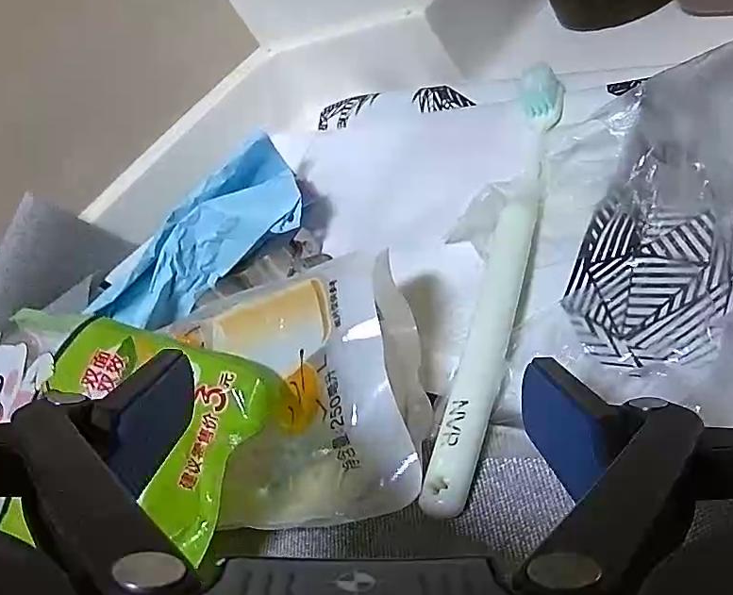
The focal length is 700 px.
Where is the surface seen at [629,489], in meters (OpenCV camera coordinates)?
(0.030, 0.023, 0.075)

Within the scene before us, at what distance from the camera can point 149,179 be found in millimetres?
401

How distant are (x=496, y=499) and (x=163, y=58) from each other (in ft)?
1.136

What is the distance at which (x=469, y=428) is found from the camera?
0.606 feet

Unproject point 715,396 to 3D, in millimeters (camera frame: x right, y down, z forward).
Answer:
(79, 25, 147)

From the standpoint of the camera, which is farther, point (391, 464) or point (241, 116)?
point (241, 116)

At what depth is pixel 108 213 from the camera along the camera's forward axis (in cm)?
38.7

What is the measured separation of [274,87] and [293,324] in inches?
10.88

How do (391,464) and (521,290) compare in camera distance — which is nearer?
(391,464)

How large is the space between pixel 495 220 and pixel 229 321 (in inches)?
3.91

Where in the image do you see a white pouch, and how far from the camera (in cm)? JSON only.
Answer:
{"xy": [338, 391], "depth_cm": 19.6}

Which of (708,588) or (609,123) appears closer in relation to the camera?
(708,588)

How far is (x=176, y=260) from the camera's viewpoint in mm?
329

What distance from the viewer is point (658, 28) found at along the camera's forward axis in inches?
12.05

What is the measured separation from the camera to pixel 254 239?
31.2cm

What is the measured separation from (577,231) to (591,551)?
6.64 inches

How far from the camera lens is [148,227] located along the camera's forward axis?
40.4 centimetres

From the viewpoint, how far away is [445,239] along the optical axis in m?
0.263
